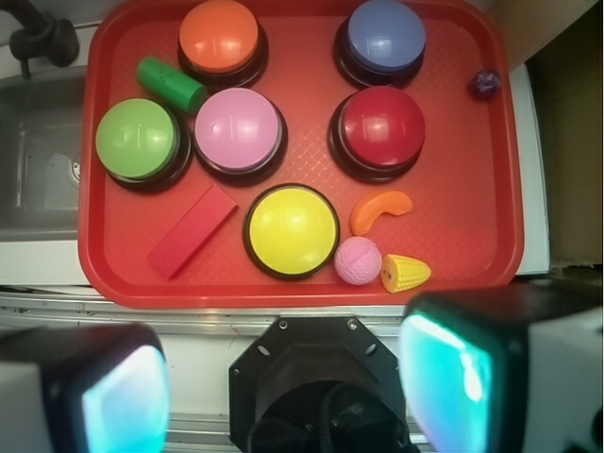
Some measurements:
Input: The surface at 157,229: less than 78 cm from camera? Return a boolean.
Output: True
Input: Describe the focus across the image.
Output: Slightly soft, with blurry gripper fingers
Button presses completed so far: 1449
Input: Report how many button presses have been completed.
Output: 1449 button presses have been completed so far.
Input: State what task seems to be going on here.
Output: Possibly pressing buttons or picking up objects
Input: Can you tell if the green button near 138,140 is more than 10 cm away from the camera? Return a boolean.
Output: True
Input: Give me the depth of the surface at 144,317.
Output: 31.1 cm
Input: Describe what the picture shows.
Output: A red tray beside a sink holds six colourful dome buttons and several small objects, with a gripper at the bottom of the view.
